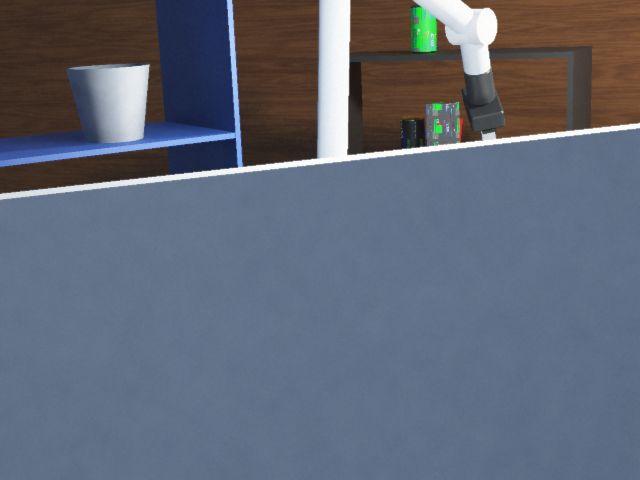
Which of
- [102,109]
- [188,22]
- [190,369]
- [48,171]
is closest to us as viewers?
[190,369]

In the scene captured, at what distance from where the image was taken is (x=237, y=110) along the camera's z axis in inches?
40.92

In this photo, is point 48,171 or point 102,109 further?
point 48,171

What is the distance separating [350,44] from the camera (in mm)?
3536

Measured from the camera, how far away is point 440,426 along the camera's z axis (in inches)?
28.93

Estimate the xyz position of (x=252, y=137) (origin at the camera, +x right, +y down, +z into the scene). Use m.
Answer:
(-0.262, -0.398, 3.792)

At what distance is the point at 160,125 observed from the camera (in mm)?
1144

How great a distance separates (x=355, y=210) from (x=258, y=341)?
11.1cm

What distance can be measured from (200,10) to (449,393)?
0.544 meters

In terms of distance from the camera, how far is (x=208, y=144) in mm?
1102

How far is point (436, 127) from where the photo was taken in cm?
256.3

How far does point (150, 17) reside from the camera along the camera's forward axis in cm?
385.9

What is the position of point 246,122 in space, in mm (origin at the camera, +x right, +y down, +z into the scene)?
(-285, -456, 3787)

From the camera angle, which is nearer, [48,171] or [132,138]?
[132,138]

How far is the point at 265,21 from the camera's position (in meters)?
3.656

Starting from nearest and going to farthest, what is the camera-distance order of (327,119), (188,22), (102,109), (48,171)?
(102,109) → (188,22) → (327,119) → (48,171)

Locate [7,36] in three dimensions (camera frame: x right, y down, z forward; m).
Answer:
(-1.335, -0.870, 4.174)

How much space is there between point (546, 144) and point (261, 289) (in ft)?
0.794

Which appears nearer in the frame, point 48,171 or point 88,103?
point 88,103

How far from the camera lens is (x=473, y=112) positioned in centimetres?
150.3

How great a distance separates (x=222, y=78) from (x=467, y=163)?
16.69 inches

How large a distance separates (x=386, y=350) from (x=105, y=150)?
0.407 m

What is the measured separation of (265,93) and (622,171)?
304.2 centimetres
